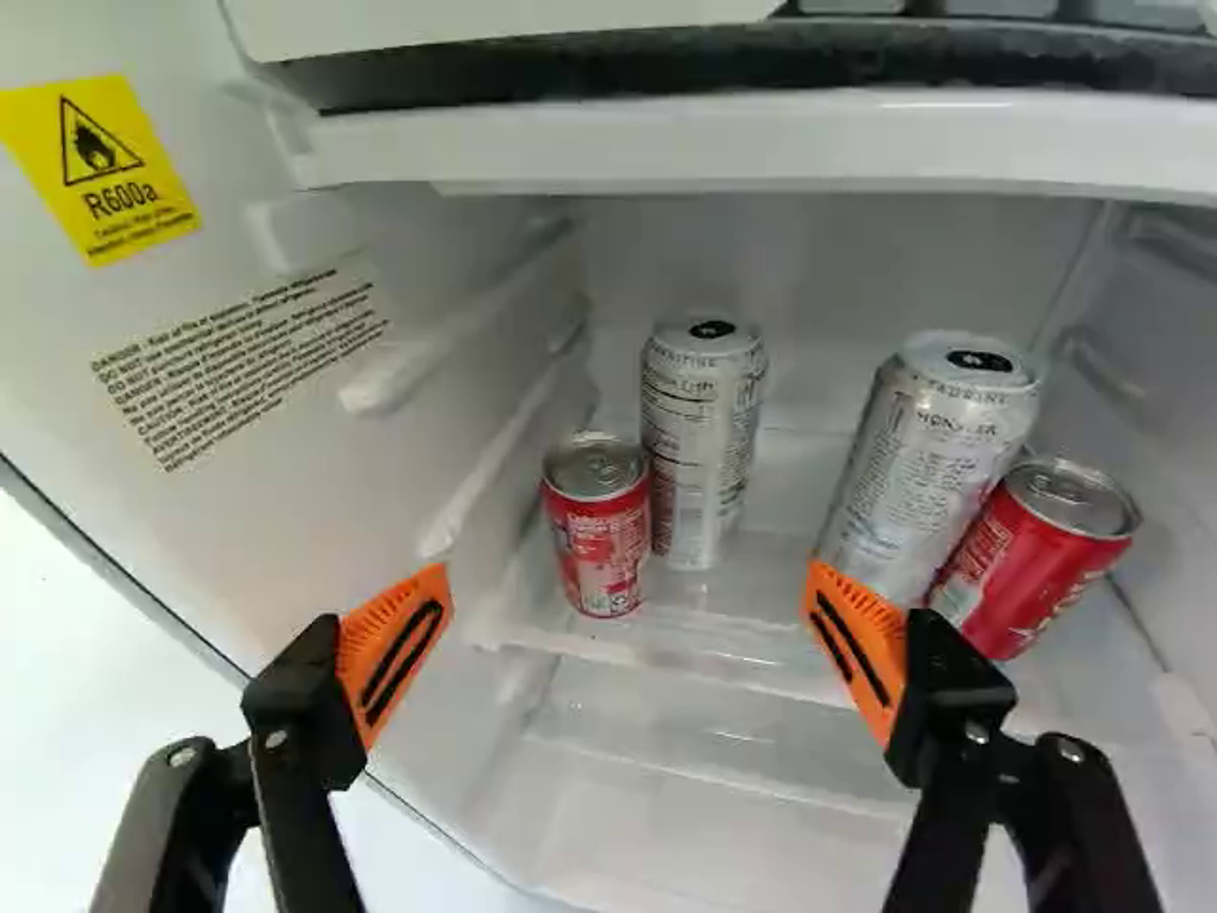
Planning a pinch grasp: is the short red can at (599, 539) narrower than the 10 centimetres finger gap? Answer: yes
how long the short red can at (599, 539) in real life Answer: 11.2 centimetres
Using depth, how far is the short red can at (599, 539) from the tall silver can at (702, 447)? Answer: 7.1 centimetres
